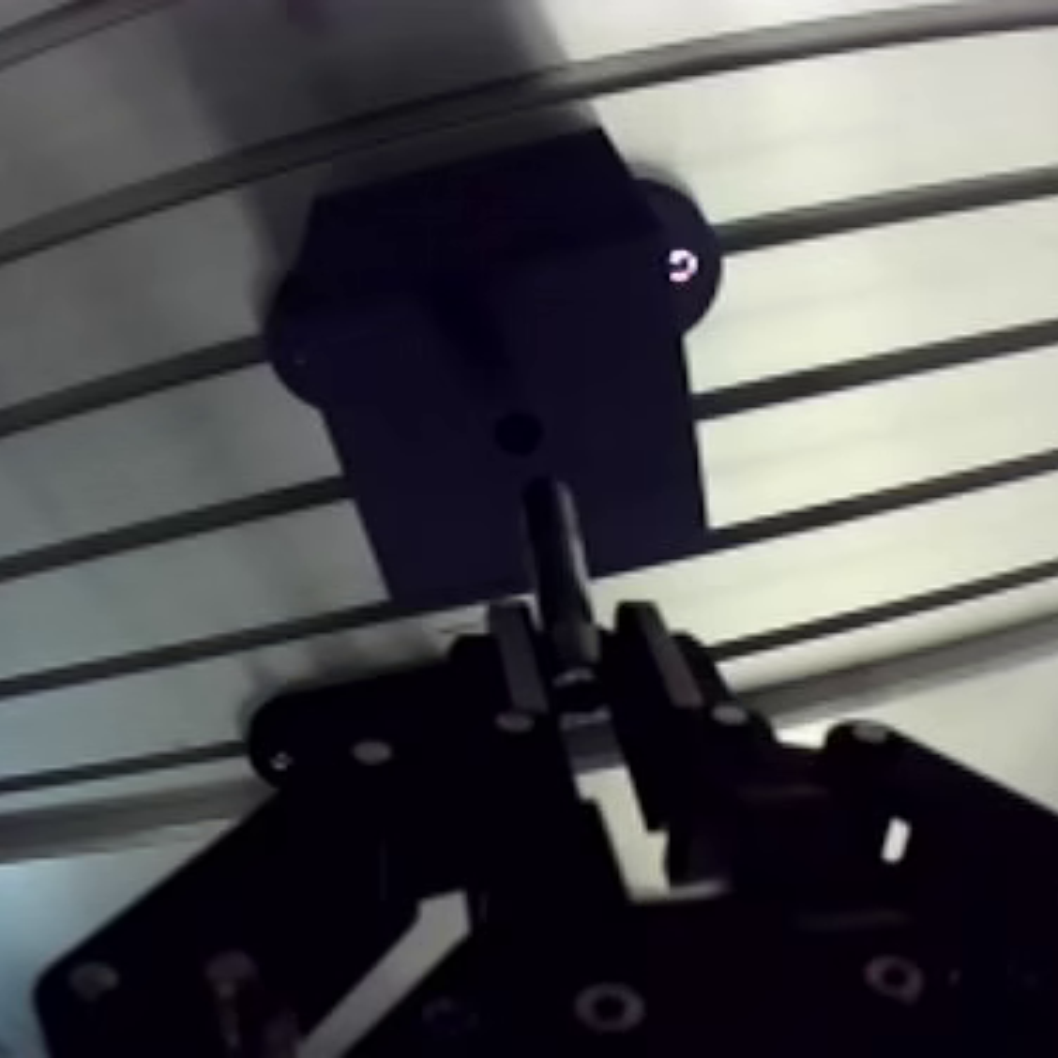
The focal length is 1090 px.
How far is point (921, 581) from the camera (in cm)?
33.5
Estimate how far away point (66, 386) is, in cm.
29.0
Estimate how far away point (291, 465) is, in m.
0.307
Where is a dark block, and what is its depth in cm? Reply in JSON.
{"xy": [505, 353], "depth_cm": 20.7}
